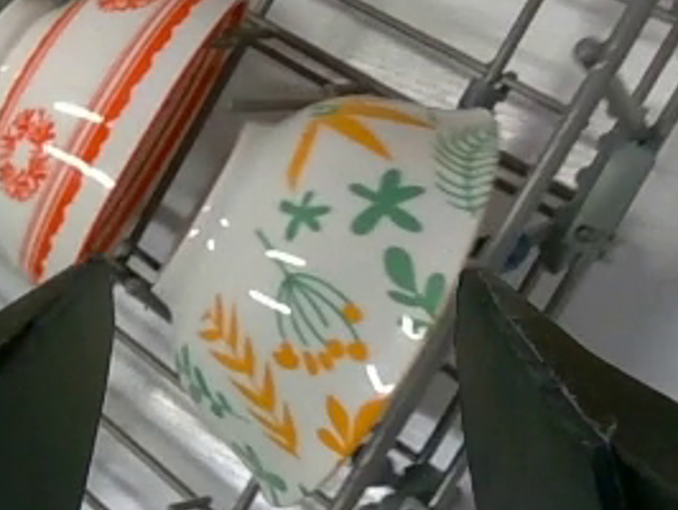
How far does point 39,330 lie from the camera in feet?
0.380

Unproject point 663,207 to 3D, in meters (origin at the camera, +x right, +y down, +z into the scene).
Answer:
(0.094, -0.014, 0.291)

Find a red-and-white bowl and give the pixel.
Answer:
[103, 108]

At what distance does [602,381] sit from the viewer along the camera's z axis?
10.0 cm

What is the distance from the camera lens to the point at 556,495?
0.087 metres

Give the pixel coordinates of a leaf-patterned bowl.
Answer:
[345,248]

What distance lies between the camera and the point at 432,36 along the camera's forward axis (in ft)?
1.074

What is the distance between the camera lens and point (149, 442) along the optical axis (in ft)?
1.248

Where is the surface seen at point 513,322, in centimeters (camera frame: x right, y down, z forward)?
(2.0, 0.8, 11.8)

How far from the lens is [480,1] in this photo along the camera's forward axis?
324 mm

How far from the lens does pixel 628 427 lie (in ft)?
0.291

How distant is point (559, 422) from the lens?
9.0 centimetres
